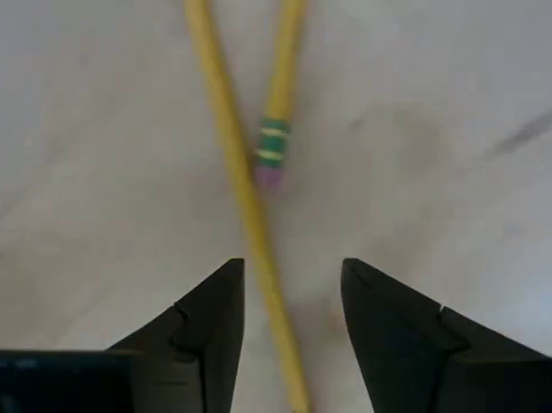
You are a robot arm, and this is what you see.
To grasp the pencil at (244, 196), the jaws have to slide left.
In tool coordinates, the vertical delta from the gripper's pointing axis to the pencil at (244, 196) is 1.8 centimeters up.
